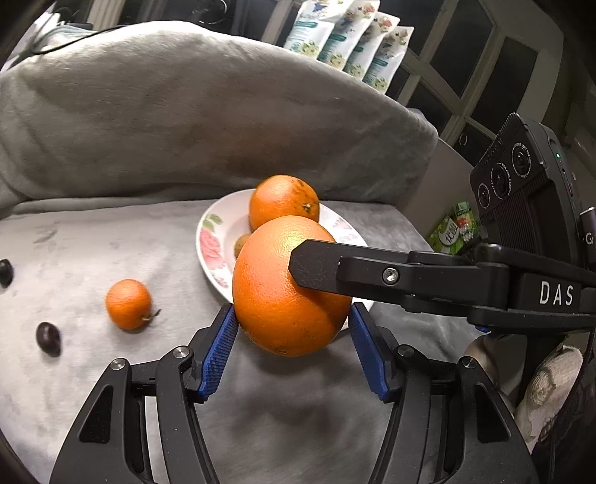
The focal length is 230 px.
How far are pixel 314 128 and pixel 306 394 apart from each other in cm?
27.6

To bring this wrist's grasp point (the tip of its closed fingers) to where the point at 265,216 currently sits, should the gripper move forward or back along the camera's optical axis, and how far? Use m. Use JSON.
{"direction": "forward", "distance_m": 0.076}

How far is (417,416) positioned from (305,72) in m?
0.280

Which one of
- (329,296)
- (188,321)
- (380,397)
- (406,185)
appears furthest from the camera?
(406,185)

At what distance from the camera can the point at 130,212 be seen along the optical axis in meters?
0.203

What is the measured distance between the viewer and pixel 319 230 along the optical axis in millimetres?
115

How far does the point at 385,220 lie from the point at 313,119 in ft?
0.726

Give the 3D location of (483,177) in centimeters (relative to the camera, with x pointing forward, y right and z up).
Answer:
(11.3, 13.2, 4.9)

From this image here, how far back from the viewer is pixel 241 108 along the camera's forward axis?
0.194 meters

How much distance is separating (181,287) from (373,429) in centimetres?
19.7

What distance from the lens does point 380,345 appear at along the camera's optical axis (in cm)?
8.0

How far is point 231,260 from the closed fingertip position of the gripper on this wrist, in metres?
0.091

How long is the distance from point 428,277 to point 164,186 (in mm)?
268

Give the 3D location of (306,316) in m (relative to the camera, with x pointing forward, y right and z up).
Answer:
(0.090, 0.005, -0.028)

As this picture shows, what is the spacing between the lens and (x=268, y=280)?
0.309ft

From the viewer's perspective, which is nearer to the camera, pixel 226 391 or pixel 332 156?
pixel 226 391

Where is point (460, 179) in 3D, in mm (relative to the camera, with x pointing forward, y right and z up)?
(514, 486, 199)

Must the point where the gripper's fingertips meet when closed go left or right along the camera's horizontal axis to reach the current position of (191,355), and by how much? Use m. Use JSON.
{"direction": "left", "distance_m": 0.038}

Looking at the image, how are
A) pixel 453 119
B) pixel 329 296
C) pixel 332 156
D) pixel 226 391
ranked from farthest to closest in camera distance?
1. pixel 453 119
2. pixel 332 156
3. pixel 226 391
4. pixel 329 296

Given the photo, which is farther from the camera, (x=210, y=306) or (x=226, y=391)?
(x=210, y=306)

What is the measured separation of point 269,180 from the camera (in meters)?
0.217

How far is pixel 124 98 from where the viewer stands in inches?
5.05

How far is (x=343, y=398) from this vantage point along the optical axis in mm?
149

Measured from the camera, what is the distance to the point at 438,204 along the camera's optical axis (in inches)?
22.47

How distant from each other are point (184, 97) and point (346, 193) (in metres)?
0.281

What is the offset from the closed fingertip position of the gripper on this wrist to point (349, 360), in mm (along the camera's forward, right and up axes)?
(46, 49, -63)
